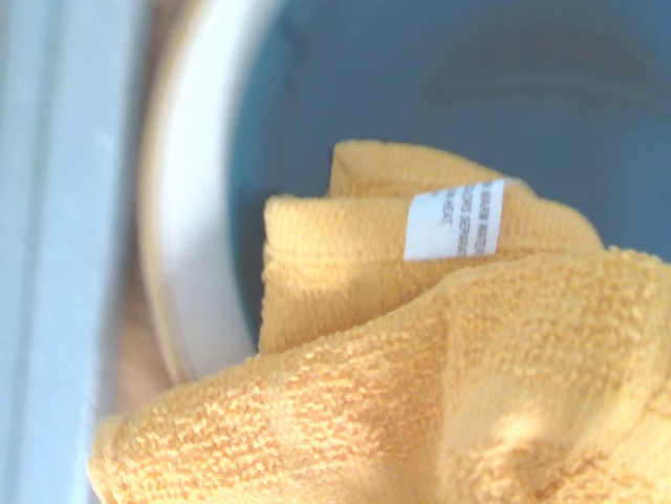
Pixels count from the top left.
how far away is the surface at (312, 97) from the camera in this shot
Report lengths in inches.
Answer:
8.0 inches
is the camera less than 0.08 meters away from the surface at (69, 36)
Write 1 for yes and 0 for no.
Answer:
0
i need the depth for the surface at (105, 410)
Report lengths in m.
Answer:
0.204 meters
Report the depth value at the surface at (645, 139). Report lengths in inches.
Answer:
8.5 inches
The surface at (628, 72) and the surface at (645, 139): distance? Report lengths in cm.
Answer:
2.3 centimeters
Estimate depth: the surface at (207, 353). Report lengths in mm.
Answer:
188 millimeters
